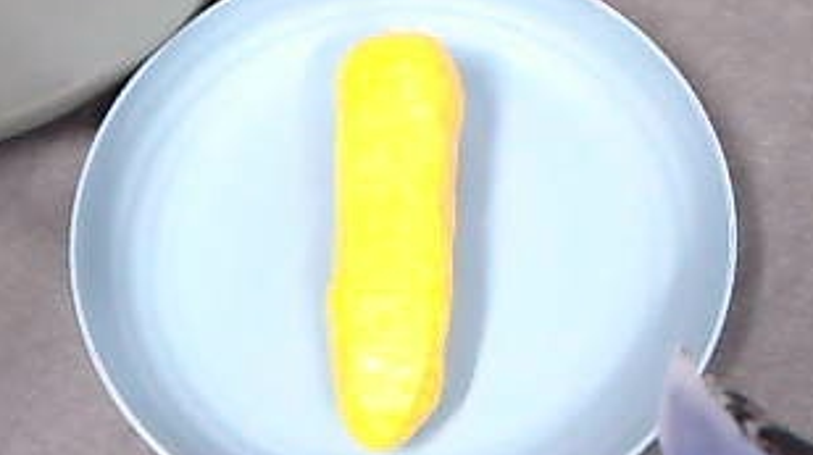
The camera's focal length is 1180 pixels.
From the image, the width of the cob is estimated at 3.5 centimeters.
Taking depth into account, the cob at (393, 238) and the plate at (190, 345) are 7.5 centimeters apart.
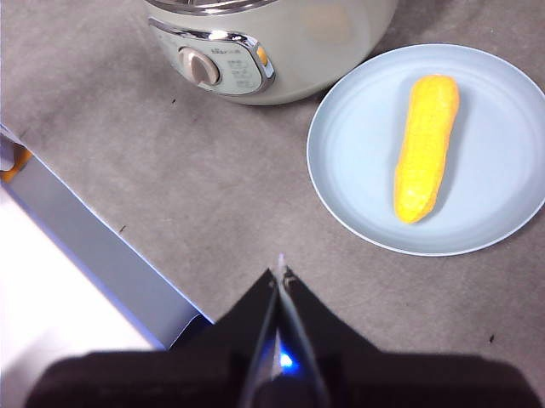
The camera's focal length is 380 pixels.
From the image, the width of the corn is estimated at 3.5 centimeters.
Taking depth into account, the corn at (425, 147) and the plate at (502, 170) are 6.9 centimeters apart.
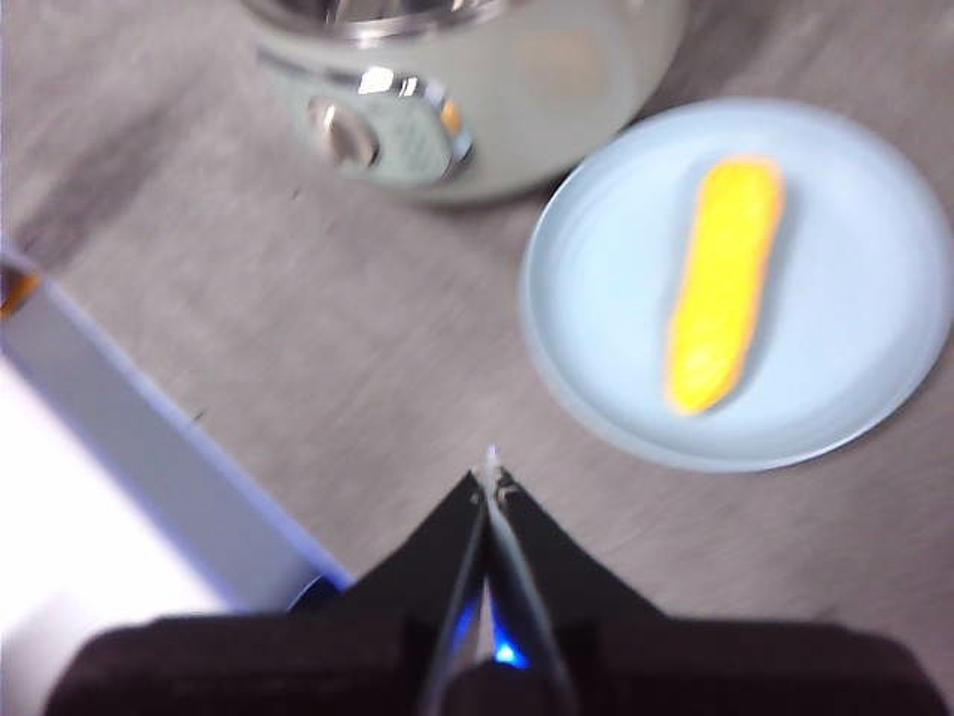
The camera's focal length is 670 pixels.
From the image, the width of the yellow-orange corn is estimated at 3.8 centimeters.
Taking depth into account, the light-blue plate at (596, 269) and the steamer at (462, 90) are 12.1 centimeters apart.
